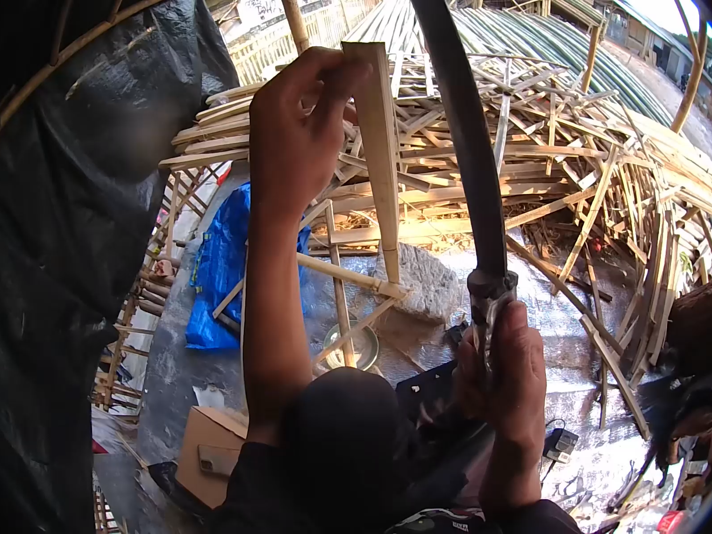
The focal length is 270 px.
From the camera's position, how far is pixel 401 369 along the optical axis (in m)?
0.604

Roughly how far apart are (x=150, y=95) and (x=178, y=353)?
1.197 meters

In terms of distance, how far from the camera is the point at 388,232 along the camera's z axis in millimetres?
385

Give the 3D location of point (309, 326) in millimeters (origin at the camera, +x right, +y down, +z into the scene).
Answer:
(-120, 156, 696)

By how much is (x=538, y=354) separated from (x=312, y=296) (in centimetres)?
62.7

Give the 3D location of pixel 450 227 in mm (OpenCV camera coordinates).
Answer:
(277, -116, 766)

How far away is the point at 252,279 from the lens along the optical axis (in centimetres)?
20.5

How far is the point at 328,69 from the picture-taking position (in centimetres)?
14.9

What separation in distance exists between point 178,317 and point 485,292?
96.5 cm

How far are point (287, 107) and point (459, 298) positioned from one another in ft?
2.000

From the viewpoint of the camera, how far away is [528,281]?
0.637 metres

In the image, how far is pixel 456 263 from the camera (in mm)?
706

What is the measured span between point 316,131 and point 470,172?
0.101 m

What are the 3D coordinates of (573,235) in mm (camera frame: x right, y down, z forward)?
(719, -102, 685)

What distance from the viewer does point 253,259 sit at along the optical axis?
0.199 metres

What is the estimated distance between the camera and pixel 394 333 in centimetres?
64.1

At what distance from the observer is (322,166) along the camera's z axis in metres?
0.172
